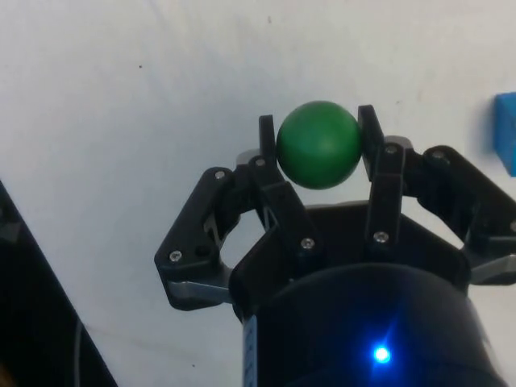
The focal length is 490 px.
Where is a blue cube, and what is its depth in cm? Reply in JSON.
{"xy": [504, 101], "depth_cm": 38.7}
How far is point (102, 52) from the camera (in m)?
0.40
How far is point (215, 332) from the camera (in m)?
0.61
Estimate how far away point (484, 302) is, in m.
0.54
